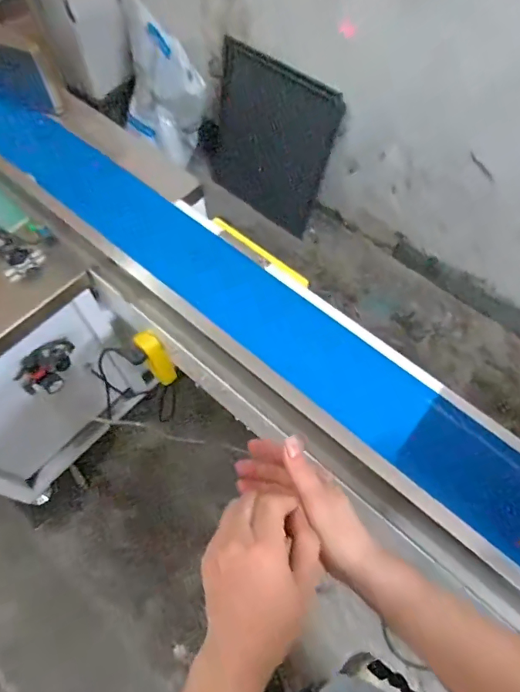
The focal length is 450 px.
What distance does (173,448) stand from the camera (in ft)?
4.80

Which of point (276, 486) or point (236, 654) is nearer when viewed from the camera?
point (236, 654)

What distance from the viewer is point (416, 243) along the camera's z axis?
62.84 inches

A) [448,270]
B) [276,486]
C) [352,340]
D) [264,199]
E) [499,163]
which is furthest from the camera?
[264,199]

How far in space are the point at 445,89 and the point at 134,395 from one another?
4.041 feet

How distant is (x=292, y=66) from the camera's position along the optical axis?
4.942ft

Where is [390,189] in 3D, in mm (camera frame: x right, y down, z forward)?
(445, -532, 1534)

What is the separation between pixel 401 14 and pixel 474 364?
109.4cm

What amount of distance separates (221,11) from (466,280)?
1248 millimetres

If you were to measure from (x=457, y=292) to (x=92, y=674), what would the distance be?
165.7cm

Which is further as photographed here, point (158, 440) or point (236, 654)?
point (158, 440)

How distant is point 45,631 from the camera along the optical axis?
1252 mm

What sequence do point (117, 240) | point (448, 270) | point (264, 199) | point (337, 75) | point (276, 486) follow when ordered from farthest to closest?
point (264, 199)
point (448, 270)
point (337, 75)
point (117, 240)
point (276, 486)

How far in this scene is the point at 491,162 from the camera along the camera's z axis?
4.159ft

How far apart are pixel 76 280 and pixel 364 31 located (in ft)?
3.49

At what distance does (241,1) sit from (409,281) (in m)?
1.10

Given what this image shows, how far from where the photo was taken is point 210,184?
199.9 centimetres

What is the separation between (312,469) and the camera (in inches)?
15.42

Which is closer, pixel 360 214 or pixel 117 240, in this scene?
pixel 117 240

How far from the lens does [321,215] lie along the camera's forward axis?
1.77 metres

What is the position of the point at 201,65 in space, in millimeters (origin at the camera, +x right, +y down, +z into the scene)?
(-218, -1052, 1689)

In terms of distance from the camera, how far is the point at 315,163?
1654 mm

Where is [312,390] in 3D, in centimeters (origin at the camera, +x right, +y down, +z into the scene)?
(10.2, 8.6, 86.8)
